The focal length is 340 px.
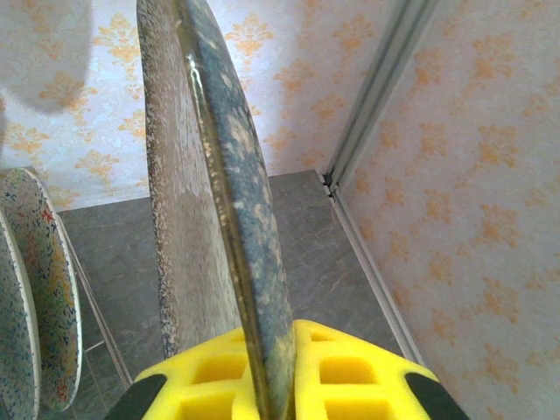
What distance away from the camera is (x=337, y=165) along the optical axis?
67.3cm

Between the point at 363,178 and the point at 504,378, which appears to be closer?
the point at 504,378

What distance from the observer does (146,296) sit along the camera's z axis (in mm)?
500

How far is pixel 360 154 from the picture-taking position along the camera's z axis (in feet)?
2.073

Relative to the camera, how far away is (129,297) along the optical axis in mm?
495

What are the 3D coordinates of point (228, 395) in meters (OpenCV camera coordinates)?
(-0.009, 0.032, 0.058)

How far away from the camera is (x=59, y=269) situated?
12.27 inches

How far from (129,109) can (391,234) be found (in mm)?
454

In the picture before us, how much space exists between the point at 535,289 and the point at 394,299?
0.828 ft

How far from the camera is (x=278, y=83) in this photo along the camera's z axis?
48.7 cm

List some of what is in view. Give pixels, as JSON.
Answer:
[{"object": "plate", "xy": [211, 201]}]

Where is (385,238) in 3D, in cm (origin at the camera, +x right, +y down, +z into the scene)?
(18.4, 5.7, 61.7)

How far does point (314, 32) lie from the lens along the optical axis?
1.436ft

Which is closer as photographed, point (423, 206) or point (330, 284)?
point (423, 206)

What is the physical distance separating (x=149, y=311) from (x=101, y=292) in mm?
75

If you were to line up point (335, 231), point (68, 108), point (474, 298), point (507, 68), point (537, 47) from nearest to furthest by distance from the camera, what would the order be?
point (537, 47) → point (507, 68) → point (68, 108) → point (474, 298) → point (335, 231)

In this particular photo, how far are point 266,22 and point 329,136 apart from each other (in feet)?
0.852

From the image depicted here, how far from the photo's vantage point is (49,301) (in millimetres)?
338
